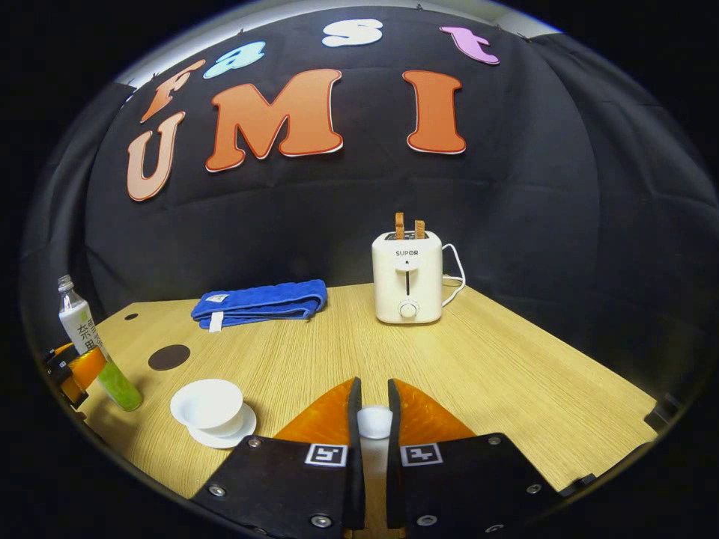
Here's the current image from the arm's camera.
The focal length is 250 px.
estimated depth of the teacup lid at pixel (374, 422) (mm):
94
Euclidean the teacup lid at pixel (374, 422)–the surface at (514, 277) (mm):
651
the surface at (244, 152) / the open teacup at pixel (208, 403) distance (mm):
617
